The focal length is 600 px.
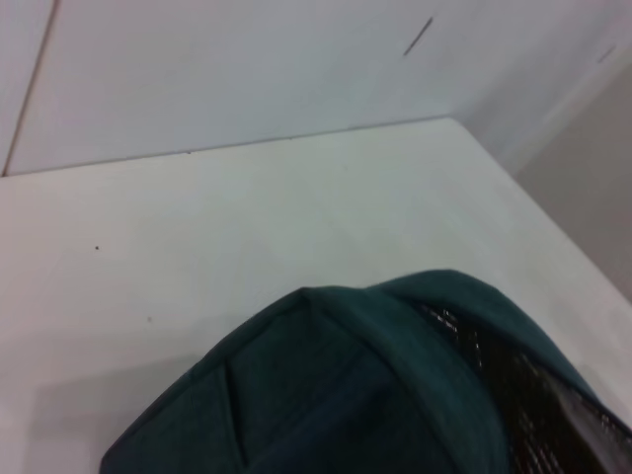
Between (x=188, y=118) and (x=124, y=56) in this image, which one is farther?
(x=188, y=118)

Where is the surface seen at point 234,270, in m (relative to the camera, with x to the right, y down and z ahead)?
(-0.056, 0.022, 0.443)

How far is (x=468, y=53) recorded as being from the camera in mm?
710

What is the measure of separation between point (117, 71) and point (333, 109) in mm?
272

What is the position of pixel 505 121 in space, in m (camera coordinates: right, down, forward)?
(0.349, -0.212, 1.084)

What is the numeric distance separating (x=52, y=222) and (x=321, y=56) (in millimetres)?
255

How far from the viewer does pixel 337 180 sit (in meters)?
0.594

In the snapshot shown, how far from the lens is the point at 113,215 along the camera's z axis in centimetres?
41.3

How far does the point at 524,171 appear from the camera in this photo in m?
1.570

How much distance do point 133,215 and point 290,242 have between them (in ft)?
0.433

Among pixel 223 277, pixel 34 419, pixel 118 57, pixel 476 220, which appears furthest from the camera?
pixel 476 220

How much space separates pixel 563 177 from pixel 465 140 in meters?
0.798

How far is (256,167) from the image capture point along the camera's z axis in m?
0.534

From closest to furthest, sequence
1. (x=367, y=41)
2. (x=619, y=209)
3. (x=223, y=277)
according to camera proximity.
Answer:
1. (x=223, y=277)
2. (x=367, y=41)
3. (x=619, y=209)

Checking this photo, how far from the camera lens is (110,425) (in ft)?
1.059

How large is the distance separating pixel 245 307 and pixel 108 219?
111 mm

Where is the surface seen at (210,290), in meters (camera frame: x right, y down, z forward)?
(-0.069, 0.035, 0.418)

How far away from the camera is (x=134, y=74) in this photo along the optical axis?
38.2cm

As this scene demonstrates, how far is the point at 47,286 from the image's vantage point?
35.4 cm

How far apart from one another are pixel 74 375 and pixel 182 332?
0.073 meters

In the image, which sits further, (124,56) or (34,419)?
(124,56)

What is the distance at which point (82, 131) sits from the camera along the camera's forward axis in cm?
39.5

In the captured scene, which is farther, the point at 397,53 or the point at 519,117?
the point at 519,117
